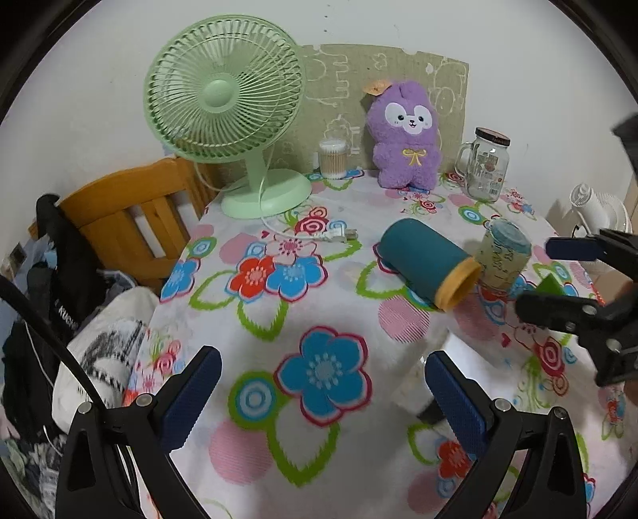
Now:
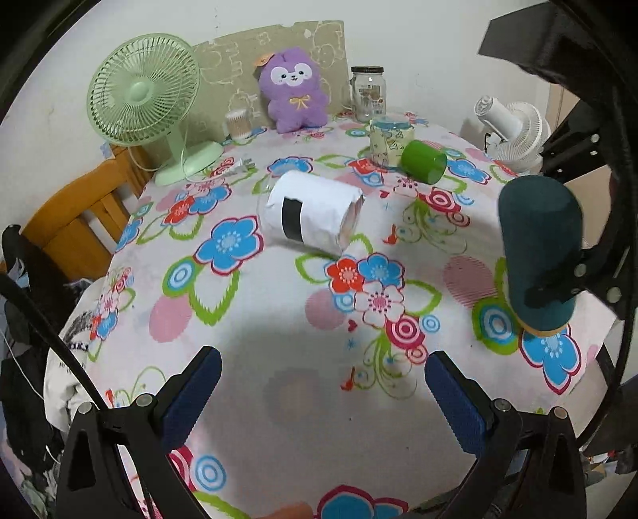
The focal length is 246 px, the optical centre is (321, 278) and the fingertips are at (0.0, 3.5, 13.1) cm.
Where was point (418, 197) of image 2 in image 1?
[534, 348]
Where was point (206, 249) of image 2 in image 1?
[292, 371]
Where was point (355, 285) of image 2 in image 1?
[461, 470]
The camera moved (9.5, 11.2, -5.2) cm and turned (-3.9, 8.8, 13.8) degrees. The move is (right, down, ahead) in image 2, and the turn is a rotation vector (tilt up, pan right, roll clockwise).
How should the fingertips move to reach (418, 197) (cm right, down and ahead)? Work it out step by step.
In image 1: (534, 348)
Lens distortion: too large to triangulate
Estimated depth ~ 28.0 cm
Right of the camera ~ 12.1 cm
Down from the camera ~ -10.3 cm
From the fingertips = (right, down, depth) - fingertips = (12.1, -10.3, 28.0) - (0.0, 3.5, 13.1) = (12.1, -13.8, 14.9) cm
If I closed now, would that point be between the fingertips? no
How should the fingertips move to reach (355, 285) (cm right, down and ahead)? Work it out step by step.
In image 1: (461, 470)
Lens distortion: too large to triangulate
Estimated depth ~ 20.9 cm
Right of the camera = (x - centre x) * depth / focal length = (355 - 321) * 20.9 / 246 = 2.9 cm
Down from the camera = (y - centre y) * depth / focal length = (285 - 278) * 20.9 / 246 = 0.6 cm
From the fingertips = (right, down, depth) - fingertips = (2.9, 0.6, 20.9) - (0.0, 3.5, 13.1) = (2.9, -2.9, 7.8) cm
If I closed now, would that point be between the fingertips? no
